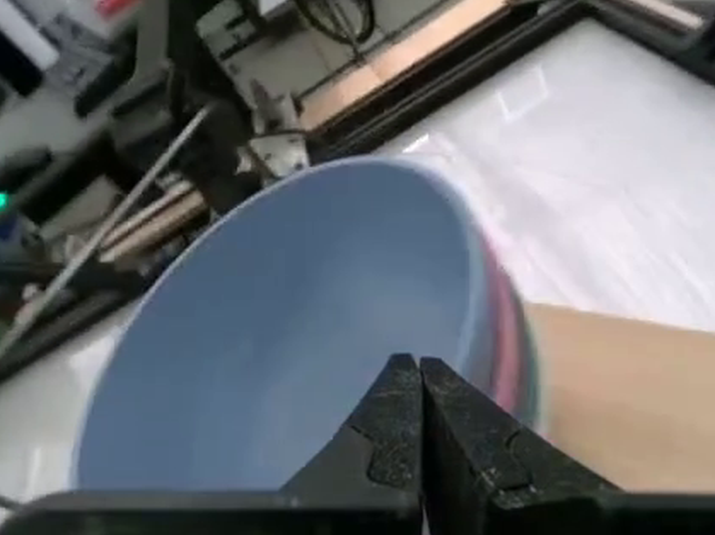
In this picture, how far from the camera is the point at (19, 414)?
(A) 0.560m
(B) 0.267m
A

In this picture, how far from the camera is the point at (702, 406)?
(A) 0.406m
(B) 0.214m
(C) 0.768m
B

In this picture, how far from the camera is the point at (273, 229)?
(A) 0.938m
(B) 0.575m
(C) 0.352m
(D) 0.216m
D

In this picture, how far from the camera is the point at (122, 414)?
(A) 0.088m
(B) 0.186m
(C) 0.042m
B

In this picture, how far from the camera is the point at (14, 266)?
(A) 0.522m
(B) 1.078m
A

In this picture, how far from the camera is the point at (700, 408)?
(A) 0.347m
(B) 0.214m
B

